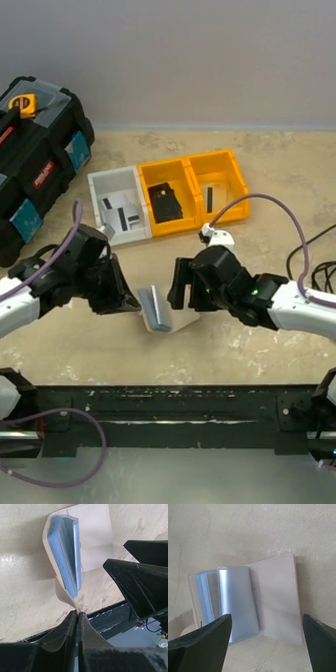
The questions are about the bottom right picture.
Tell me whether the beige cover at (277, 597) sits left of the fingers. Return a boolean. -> false
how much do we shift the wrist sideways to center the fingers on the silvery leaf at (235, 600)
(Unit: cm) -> It's 3.8 cm to the left.
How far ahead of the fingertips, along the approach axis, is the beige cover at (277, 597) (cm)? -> 4.5 cm.
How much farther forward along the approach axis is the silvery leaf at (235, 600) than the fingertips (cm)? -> 3.8 cm in the pointing direction.
